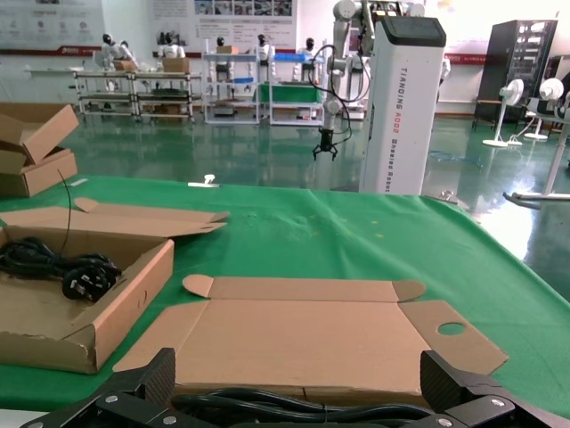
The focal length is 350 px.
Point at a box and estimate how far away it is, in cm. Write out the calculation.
Position in the image: (319, 341)
Edge pixels: (141, 336), (495, 345)
Span in pixels = sqrt((495 - 141)**2 + (345 - 336)**2) = 354 px
Physical span ~ 34.0 cm
Depth = focal length * physical span / span in pixels = 350 * 34.0 / 354 = 33.6 cm
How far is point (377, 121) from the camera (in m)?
1.557
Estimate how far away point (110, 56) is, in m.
5.604
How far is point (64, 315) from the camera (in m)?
0.387
